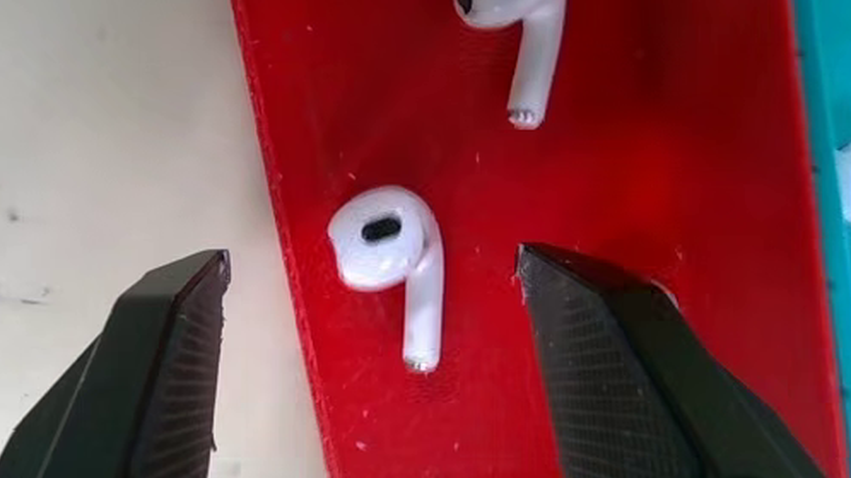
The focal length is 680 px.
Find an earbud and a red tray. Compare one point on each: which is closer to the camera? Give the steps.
Earbud: at (390, 248), depth ≈ 12.0 cm
Red tray: at (658, 244), depth ≈ 14.3 cm
Compare the depths: 12.0 < 14.3
Closer to the camera: earbud
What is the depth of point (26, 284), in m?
0.14
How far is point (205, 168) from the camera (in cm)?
13.3
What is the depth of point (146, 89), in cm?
13.1
